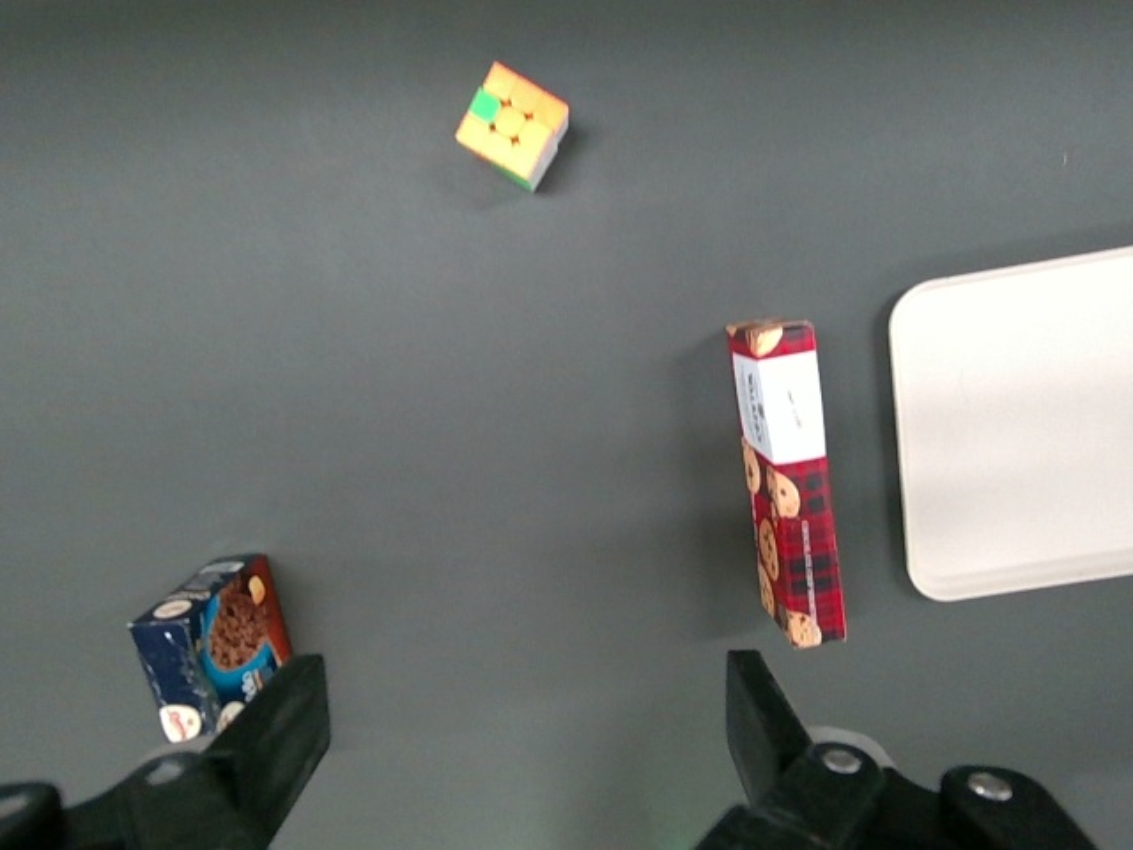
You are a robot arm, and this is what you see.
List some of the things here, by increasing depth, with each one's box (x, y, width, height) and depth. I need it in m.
1. red cookie box: [728, 319, 118, 329], 0.462 m
2. yellow puzzle cube: [455, 62, 113, 129], 0.466 m
3. dark blue cereal box: [129, 554, 163, 188], 0.514 m
4. white plastic tray: [890, 248, 243, 352], 0.543 m

